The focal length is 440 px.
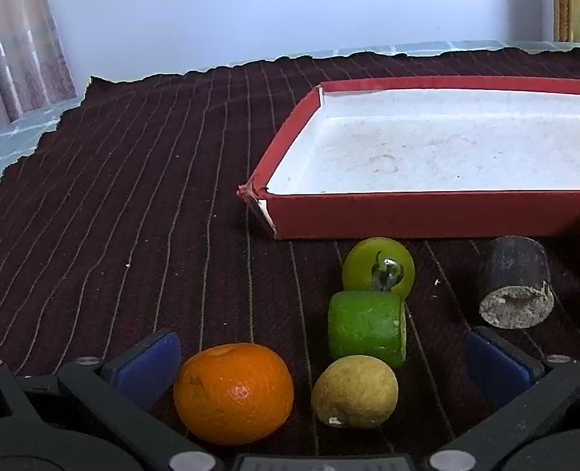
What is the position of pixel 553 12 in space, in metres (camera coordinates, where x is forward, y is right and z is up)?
(0.647, 0.490, 0.422)

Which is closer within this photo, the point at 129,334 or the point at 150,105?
the point at 129,334

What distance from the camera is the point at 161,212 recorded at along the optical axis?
0.309m

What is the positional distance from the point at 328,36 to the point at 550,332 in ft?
2.860

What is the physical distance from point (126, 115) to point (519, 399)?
1.879 ft

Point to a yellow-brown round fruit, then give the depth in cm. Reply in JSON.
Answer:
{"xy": [355, 392], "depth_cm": 14.2}

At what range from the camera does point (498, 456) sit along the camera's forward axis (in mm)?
58

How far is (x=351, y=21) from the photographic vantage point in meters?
0.862

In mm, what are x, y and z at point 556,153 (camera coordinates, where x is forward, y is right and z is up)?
(284, 197, 61)

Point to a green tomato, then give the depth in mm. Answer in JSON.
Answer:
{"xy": [379, 266], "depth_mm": 183}

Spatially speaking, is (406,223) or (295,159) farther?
(295,159)

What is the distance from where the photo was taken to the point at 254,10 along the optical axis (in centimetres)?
89.7

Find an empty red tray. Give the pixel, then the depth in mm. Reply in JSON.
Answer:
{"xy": [506, 215], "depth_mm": 210}

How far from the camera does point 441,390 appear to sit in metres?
0.159

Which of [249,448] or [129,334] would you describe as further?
[129,334]

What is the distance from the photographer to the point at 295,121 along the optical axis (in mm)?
329

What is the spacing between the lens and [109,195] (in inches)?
13.84

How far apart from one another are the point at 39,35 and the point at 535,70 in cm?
121.0

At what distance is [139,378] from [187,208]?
208 mm

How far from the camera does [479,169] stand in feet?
0.936
